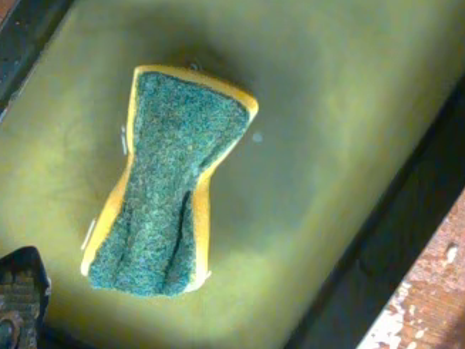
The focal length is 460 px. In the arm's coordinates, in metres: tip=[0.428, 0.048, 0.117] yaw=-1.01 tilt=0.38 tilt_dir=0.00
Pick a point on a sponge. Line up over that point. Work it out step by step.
Sponge: at (192, 113)
Where the gripper would land: (225, 156)
Error right in the picture ~ -0.013 m
Error up in the picture ~ 0.019 m
Picture right, in the arm's axes = (cos(yaw), sin(yaw)) = (cos(-1.01), sin(-1.01)) = (0.532, -0.847)
Picture up, in the arm's axes = (-sin(yaw), cos(yaw)) = (0.847, 0.532)
Move = error right * picture right + error up * picture up = -0.013 * (0.532, -0.847) + 0.019 * (0.847, 0.532) = (0.009, 0.021) m
New position = tip + move = (0.428, 0.048) + (0.009, 0.021) = (0.437, 0.069) m
Length of the move = sqrt(0.009**2 + 0.021**2) = 0.023 m
Already lined up (within 0.02 m)? 0.023 >= 0.02, so no
